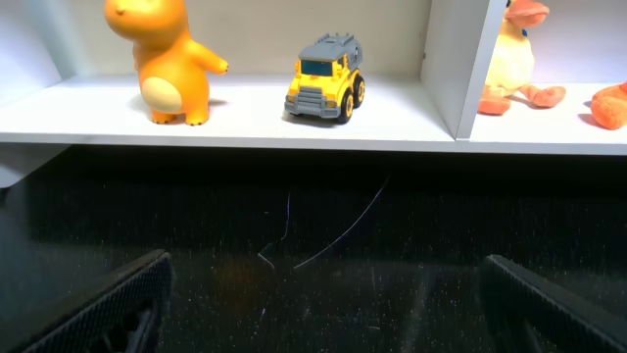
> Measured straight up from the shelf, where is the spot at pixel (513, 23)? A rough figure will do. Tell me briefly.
It's 80 mm up.
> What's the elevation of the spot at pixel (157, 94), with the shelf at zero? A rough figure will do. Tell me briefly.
It's 38 mm up.
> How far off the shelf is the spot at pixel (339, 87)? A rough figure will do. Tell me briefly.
It's 41 mm up.
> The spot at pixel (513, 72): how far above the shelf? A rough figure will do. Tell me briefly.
It's 37 mm up.
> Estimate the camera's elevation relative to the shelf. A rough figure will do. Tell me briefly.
It's 145 mm up.
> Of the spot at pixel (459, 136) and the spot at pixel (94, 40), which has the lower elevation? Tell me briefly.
It's the spot at pixel (459, 136).
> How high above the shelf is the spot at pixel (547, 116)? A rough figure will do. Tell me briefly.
Its height is 0 mm.
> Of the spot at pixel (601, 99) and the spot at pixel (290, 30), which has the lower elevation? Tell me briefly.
The spot at pixel (601, 99) is lower.
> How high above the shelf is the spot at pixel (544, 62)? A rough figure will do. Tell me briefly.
It's 20 mm up.
